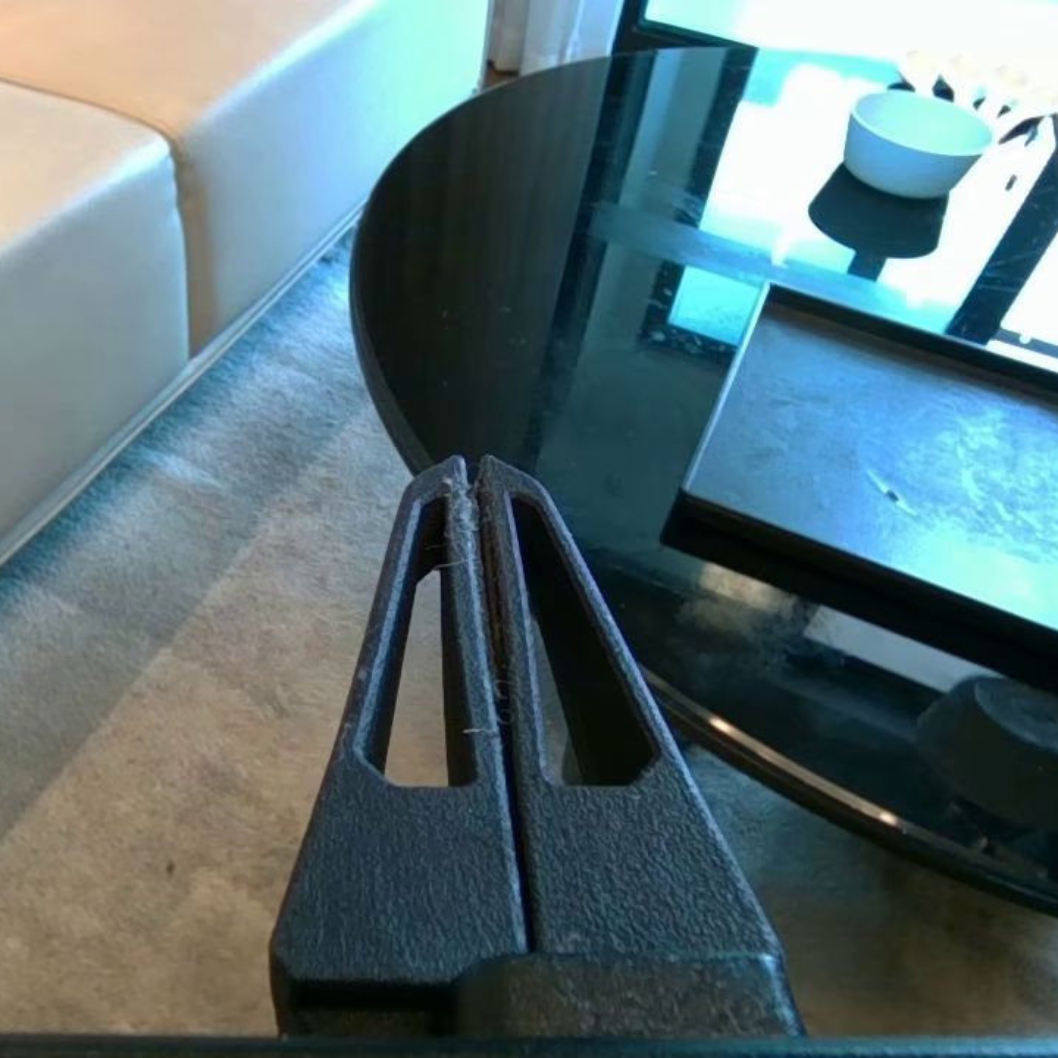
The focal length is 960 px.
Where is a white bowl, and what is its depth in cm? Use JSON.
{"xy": [914, 134], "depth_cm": 83.8}
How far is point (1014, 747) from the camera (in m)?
0.437
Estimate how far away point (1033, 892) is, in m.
0.386
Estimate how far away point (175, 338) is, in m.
1.050
